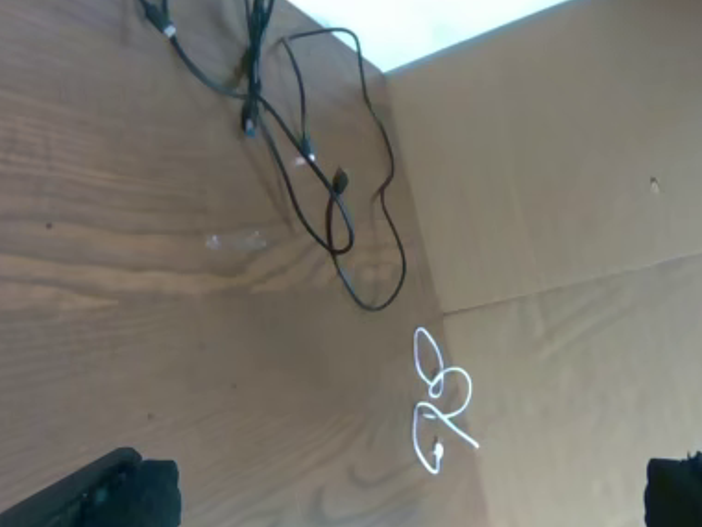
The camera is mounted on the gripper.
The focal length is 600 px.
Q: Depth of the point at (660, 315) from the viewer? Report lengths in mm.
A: 819 millimetres
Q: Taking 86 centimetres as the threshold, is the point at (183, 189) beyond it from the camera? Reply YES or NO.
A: NO
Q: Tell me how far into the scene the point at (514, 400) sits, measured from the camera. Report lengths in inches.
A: 35.9 inches
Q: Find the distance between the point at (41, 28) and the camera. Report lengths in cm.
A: 40.0 centimetres
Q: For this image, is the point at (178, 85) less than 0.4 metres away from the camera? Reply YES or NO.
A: NO
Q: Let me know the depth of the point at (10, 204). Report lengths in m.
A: 0.348 metres
